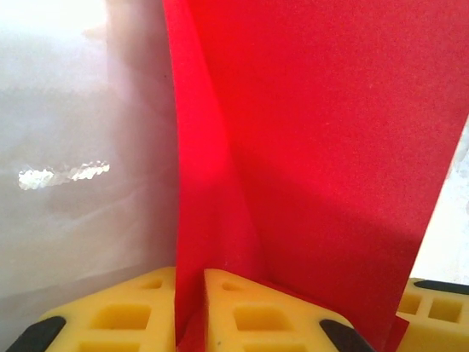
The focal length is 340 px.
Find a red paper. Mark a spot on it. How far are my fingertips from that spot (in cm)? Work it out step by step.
Where the fingertips would meet: pixel (193, 283), depth: about 9.4 cm
Red paper: pixel (321, 83), depth: about 8.1 cm
Ahead = object depth - fingertip depth = 8.1 - 9.4 = -1.3 cm
Right of the fingertips: about 3.1 cm
Down from the fingertips: about -5.3 cm
Distance = sqrt(ahead^2 + right^2 + down^2) = sqrt((-1.3)^2 + 3.1^2 + (-5.3)^2) = 6.3 cm
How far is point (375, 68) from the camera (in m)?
0.074
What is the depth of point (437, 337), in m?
0.083
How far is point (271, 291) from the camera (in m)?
0.076
